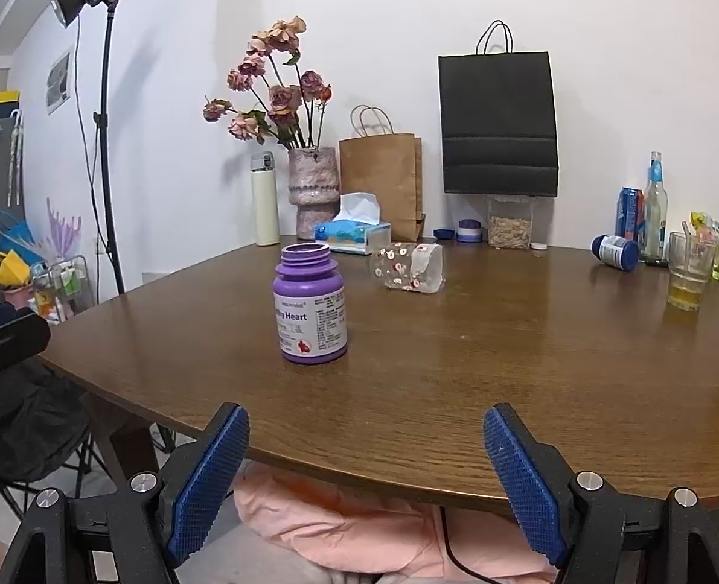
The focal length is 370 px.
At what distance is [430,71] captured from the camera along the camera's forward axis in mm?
800

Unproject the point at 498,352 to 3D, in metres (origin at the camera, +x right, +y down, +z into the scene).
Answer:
(0.130, 0.056, 0.328)

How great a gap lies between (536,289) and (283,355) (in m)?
0.374

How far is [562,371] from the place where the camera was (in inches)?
11.16

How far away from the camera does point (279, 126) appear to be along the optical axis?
0.862 metres

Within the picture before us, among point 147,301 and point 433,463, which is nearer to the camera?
point 433,463

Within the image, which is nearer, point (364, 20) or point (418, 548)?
point (418, 548)

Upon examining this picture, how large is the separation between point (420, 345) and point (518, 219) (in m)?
0.543

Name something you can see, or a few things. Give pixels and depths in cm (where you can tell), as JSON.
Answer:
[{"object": "brown table", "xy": [524, 355], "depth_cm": 31.7}, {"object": "brown bag", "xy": [380, 180], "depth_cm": 87.6}, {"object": "black bag", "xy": [498, 123], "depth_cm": 67.8}, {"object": "tissue box", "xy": [353, 234], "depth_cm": 73.3}, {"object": "glass", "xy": [690, 271]}, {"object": "purple open bottle", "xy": [311, 310], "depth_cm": 30.4}]

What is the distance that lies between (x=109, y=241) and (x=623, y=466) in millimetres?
1208

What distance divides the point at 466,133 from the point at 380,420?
0.675 m

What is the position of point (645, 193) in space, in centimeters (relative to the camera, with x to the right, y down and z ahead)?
(68.6, -24.7, 67.8)

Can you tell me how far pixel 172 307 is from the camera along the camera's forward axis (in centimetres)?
48.9

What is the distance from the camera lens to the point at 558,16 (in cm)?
62.8

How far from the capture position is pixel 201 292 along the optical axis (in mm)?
549

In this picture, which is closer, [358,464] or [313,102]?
[358,464]

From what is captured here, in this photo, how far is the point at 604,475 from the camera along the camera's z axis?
16.5 centimetres

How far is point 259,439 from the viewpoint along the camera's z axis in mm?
226
